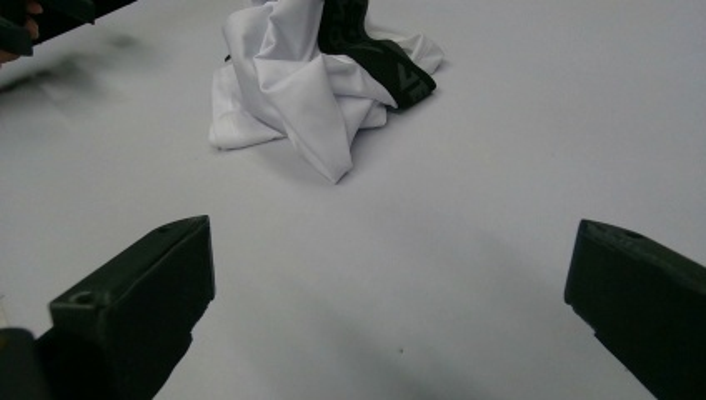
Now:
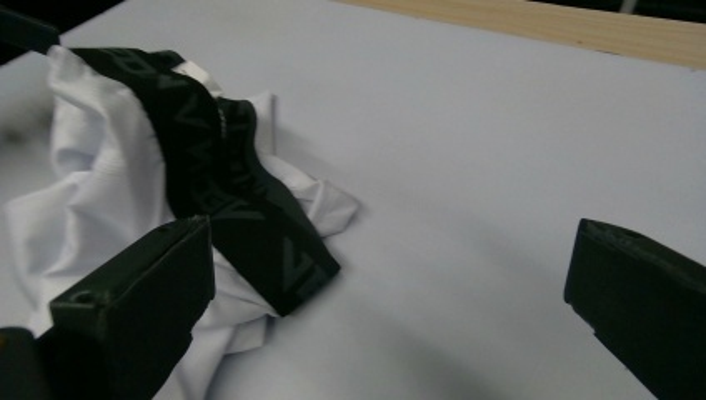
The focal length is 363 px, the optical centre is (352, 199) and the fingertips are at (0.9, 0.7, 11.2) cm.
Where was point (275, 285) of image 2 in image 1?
[396, 85]
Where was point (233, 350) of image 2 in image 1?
[366, 125]
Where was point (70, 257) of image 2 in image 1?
[269, 48]
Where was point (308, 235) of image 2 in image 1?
[413, 65]
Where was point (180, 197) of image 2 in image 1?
[323, 39]
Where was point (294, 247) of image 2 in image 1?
[405, 68]
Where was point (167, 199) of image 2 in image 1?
[318, 35]
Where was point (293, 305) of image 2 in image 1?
[405, 105]
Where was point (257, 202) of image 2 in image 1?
[376, 44]
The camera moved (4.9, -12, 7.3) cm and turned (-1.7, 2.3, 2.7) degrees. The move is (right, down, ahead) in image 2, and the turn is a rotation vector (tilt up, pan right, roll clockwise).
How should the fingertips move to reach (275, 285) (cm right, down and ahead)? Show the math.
Same point in image 1: (396, 85)
Lens distortion: small
Corrected for the turn = (396, 85) rotated by (1.7, -2.3, -2.7) degrees = (376, 72)
Disparity in y = 72 - 285 = -213 px
Pixels from centre = 72 - 199 = -127 px
Depth = (focal length × move down - pixels from centre × move ahead) / disparity = (363 × (-12) - (-127) × 7.3) / (-213) = (-4356 - (-927.1)) / (-213) = -3428.9 / (-213) = 16.1 cm
Right of the camera = (x - centre x) × depth / focal length = (275 - 352) × 16.1 / 363 = -3.4 cm
Down from the camera = (y - centre y) × depth / focal length = (285 - 199) × 16.1 / 363 = 3.8 cm
From the fingertips = (right, down, depth) - fingertips = (-3.4, 3.8, 16.1) - (0.9, 0.7, 11.2) = (-4.3, 3.1, 4.9) cm
Is that point where the fingertips would close? no
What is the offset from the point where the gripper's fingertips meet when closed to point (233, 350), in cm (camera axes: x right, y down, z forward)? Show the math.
Same point in image 1: (366, 125)
Lens distortion: small
Corrected for the turn = (366, 125) rotated by (1.7, -2.3, -2.7) degrees = (348, 114)
Disparity in y = 114 - 350 = -236 px
Pixels from centre = 114 - 199 = -85 px
Depth = (focal length × move down - pixels from centre × move ahead) / disparity = (363 × (-12) - (-85) × 7.3) / (-236) = (-4356 - (-620.5)) / (-236) = -3735.5 / (-236) = 15.8 cm
Right of the camera = (x - centre x) × depth / focal length = (233 - 352) × 15.8 / 363 = -5.2 cm
Down from the camera = (y - centre y) × depth / focal length = (350 - 199) × 15.8 / 363 = 6.6 cm
From the fingertips = (right, down, depth) - fingertips = (-5.2, 6.6, 15.8) - (0.9, 0.7, 11.2) = (-6.1, 5.9, 4.6) cm
Is that point where the fingertips would close? no
